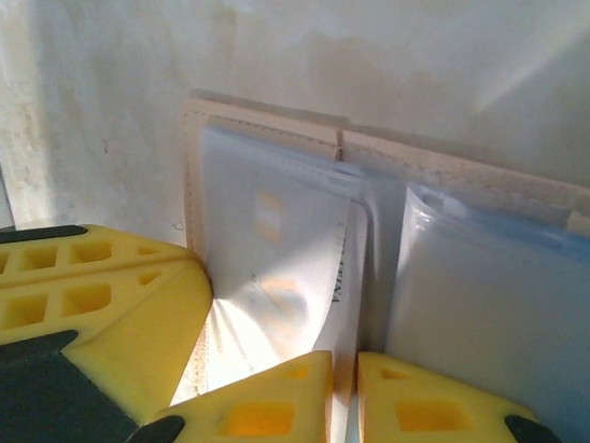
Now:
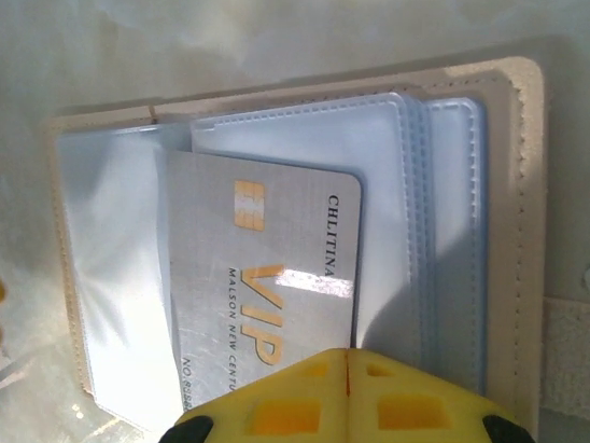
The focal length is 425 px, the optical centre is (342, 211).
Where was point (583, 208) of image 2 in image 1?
out of view
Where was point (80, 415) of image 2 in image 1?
hidden
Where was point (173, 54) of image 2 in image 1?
[314, 51]
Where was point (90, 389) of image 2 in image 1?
hidden
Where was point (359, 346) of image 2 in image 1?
moved
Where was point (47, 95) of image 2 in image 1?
[159, 98]
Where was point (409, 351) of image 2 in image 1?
moved
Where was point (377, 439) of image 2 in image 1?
on the gripper
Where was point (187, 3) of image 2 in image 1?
out of view
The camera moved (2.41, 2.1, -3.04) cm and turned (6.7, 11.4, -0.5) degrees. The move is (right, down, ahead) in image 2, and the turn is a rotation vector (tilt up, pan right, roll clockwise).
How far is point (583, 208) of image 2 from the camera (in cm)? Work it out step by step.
Match in image 1: out of view, so can't triangulate
Estimated depth ~ 7.2 cm
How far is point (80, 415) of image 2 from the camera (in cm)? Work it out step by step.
Match in image 1: hidden, so can't triangulate
Estimated depth ~ 18.0 cm
